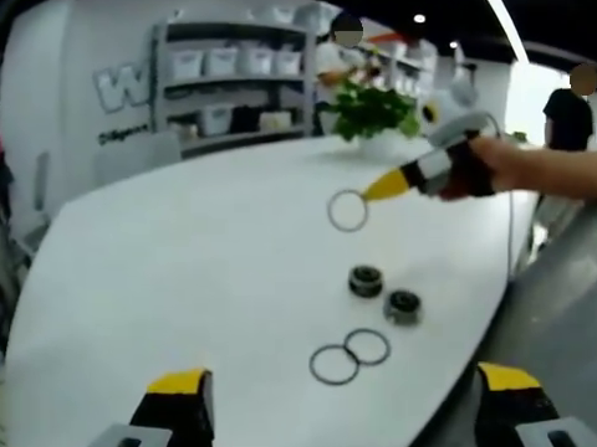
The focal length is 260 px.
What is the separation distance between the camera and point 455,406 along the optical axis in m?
0.163

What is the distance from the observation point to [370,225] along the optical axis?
45.9 centimetres

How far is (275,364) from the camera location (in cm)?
21.5

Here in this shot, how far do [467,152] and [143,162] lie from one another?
1.264 metres

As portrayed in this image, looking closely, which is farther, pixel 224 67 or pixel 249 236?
pixel 224 67

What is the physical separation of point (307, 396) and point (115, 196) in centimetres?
86.9

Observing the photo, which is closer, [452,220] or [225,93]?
[452,220]

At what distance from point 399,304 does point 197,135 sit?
8.335ft

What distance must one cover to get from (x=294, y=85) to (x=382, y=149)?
2434 mm

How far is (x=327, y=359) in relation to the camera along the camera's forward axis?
0.217 m

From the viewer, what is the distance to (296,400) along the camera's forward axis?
7.08 inches

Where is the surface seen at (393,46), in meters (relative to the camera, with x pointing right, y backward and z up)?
(1.169, -2.858, 2.465)

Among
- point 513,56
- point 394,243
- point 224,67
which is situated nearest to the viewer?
point 394,243

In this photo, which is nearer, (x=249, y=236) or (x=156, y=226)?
(x=249, y=236)

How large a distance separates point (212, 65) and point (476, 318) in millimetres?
2310

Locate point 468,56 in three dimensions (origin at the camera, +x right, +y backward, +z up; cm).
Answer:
(311.0, -364.2, 344.1)

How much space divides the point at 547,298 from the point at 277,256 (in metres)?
0.366

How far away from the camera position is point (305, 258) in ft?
1.213

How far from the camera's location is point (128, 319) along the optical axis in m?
0.263

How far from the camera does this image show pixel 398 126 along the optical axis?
83.4 cm

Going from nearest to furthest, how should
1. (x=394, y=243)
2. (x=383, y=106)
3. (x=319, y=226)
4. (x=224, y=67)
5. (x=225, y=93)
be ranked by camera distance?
1. (x=394, y=243)
2. (x=319, y=226)
3. (x=383, y=106)
4. (x=224, y=67)
5. (x=225, y=93)

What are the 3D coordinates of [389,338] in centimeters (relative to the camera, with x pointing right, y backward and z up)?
(8.8, -23.2, -11.3)

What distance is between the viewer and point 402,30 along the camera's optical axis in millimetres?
3316
